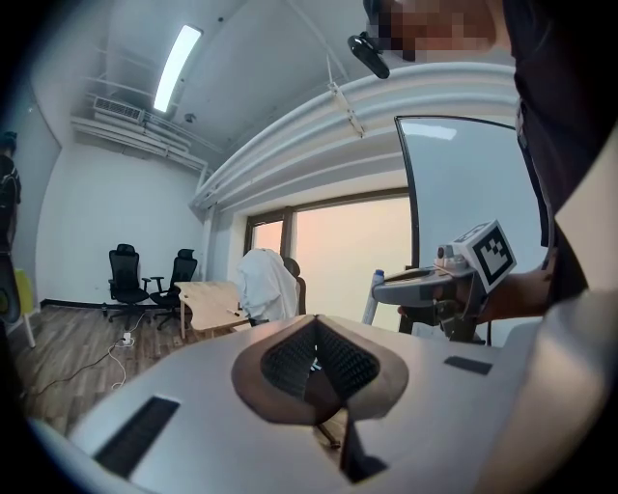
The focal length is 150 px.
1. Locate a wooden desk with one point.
(214, 295)
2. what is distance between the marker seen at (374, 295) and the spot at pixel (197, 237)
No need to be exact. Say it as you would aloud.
ten feet
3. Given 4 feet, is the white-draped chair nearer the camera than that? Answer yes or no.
yes
